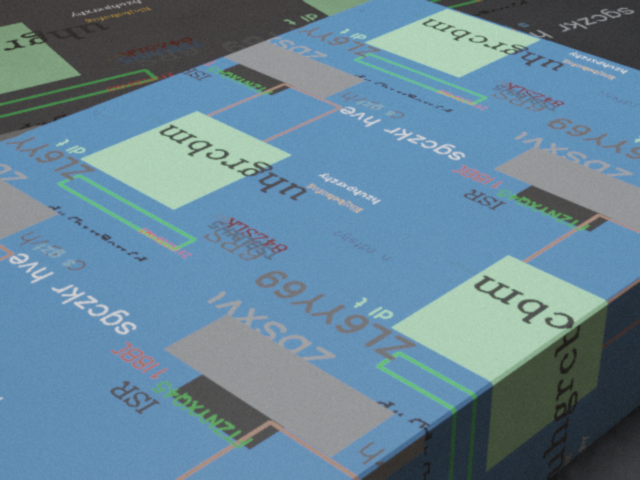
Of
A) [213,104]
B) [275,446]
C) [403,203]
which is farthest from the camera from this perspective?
[213,104]

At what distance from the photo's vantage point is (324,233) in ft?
1.225

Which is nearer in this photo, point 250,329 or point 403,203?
point 250,329

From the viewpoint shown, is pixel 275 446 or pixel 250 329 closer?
pixel 275 446

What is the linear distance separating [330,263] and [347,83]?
0.121 metres

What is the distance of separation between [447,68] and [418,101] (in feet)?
0.102

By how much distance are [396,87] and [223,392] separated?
0.183 m

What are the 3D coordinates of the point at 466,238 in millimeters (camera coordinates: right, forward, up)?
(42, 371, 0)

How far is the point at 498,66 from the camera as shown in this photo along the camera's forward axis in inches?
18.72

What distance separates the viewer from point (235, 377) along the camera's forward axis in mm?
315

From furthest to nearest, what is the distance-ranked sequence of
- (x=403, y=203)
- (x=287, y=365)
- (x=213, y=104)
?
1. (x=213, y=104)
2. (x=403, y=203)
3. (x=287, y=365)

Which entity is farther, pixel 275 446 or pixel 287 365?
pixel 287 365

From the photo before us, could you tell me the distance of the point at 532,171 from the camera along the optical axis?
40.5 centimetres

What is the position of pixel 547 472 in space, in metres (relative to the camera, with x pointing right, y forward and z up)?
(0.063, 0.355, -0.064)

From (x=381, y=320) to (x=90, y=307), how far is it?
0.254 ft

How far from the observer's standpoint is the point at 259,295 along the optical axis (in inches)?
13.62

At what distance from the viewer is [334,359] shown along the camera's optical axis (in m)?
0.321

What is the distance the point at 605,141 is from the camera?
1.388 feet

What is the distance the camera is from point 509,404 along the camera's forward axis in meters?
0.323

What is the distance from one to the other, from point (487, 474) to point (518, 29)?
1.171 feet

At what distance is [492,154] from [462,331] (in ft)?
0.329

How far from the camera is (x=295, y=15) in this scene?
658mm

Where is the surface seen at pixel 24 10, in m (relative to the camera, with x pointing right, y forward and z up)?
(-0.153, 0.665, 0.119)
